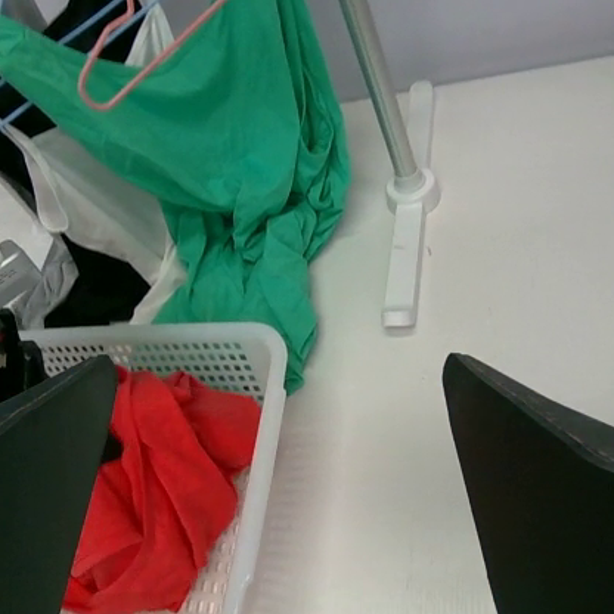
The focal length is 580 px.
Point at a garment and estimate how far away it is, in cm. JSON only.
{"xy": [164, 501], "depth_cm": 43.4}
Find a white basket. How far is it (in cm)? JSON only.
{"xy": [236, 357], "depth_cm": 51.7}
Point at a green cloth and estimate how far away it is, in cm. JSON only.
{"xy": [232, 133], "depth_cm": 59.4}
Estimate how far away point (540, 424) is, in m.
0.097
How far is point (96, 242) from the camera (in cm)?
59.7
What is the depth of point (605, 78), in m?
0.680
